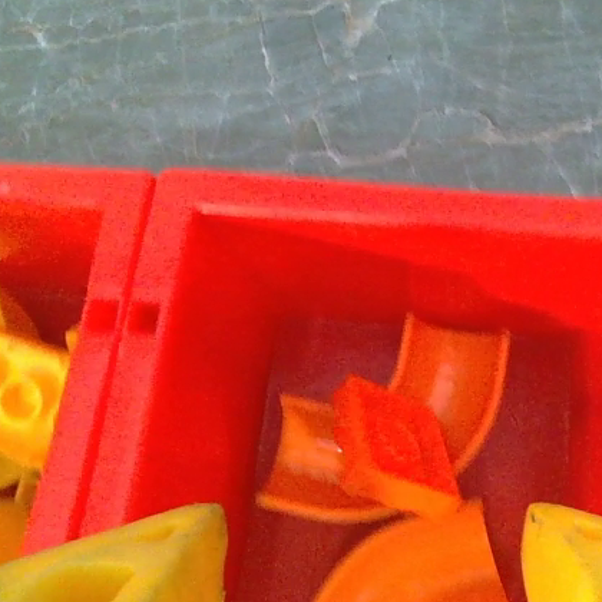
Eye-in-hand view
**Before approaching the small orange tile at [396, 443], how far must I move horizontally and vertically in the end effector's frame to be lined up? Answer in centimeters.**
Right 0.5 cm; down 2.2 cm

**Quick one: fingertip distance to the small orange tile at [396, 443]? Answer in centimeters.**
About 5.6 cm

